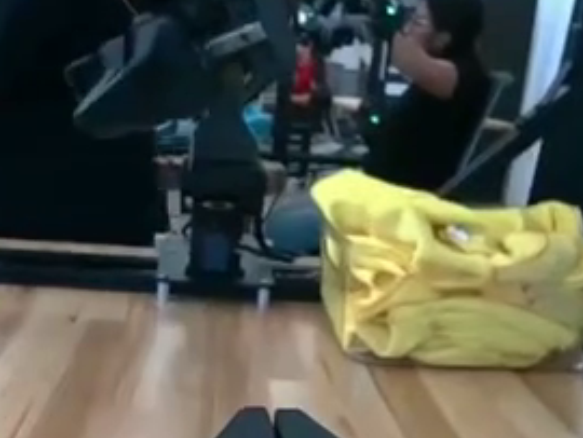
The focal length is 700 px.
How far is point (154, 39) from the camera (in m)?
0.419
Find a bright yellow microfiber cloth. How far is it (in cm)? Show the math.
Pixel: (461, 285)
Endpoints: (446, 365), (471, 209)
Size in the image = √((471 - 446)² + (365 - 209)²) = 158 px
True size ≈ 13.9 cm
Distance from the camera = focal length × true size / size in the image = 700 × 13.9 / 158 = 61.6 cm
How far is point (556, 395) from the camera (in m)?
0.575
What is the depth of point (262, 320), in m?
0.708
